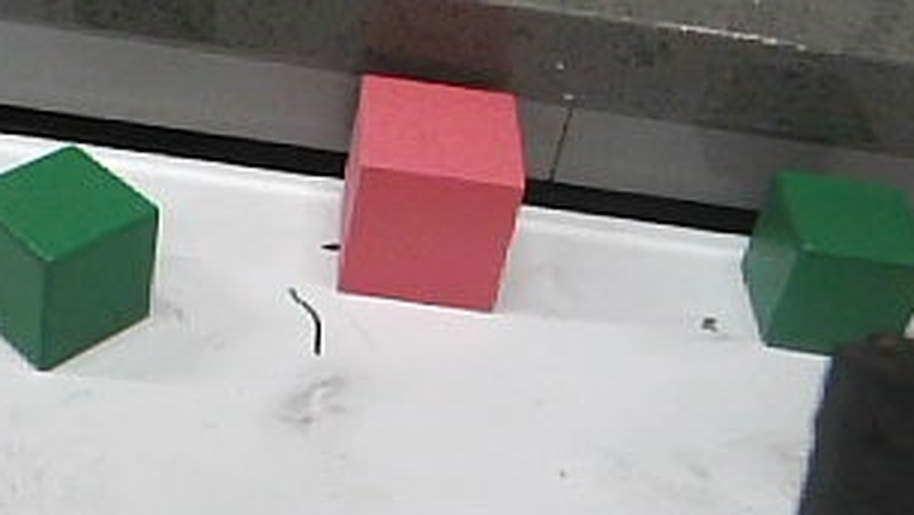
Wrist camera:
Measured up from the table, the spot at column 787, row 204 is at 4.7 centimetres.
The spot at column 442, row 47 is 6.9 centimetres above the table.
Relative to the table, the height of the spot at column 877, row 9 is 9.2 centimetres.
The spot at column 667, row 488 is 0.0 centimetres above the table.
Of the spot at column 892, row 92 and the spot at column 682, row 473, the spot at column 682, row 473 is lower.
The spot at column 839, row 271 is 4.0 centimetres above the table.
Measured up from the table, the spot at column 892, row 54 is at 9.2 centimetres.
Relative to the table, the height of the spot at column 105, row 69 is 3.3 centimetres.
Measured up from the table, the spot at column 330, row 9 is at 7.8 centimetres.
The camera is 35.8 centimetres above the table.
